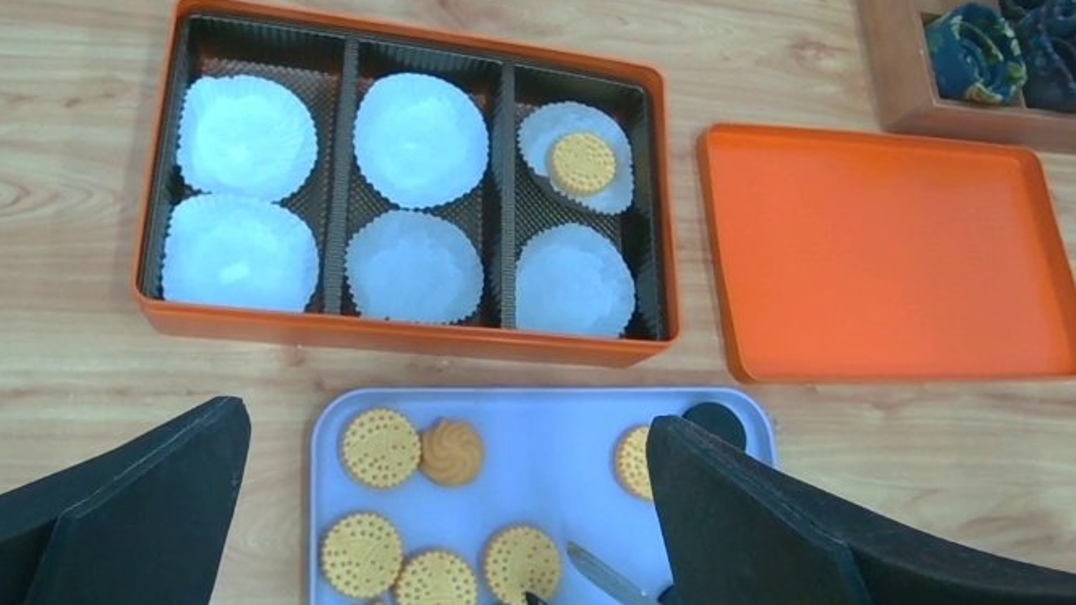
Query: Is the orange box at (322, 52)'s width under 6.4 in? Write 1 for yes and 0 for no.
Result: 0
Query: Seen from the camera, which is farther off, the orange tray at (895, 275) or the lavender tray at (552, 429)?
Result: The orange tray.
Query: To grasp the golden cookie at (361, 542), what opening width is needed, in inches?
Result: Approx. 1.8 in.
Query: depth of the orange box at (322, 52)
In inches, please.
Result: Approx. 17.9 in.
